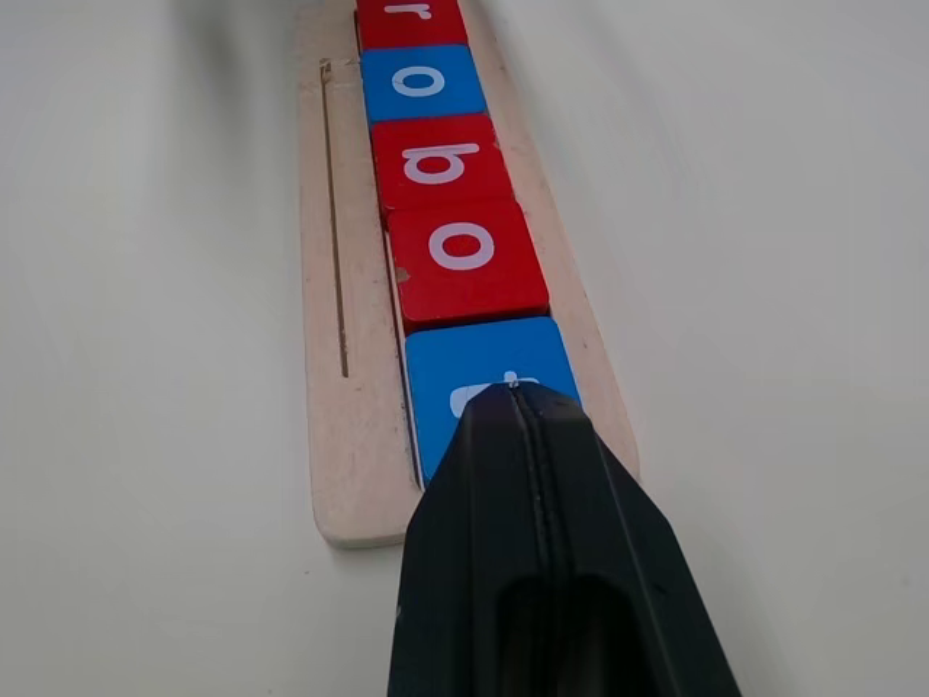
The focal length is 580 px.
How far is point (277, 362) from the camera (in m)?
0.13
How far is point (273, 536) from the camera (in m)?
0.11
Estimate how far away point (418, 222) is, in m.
0.14
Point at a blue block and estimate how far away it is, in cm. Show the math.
Pixel: (427, 80)
Opposite edges: (363, 87), (477, 76)
Apparent span = √((477 − 363)² + (87 − 76)²) = 115 px
Real span ≈ 3.3 cm
Distance from the camera = focal length × real span / apparent span = 580 × 3.3 / 115 = 16.6 cm
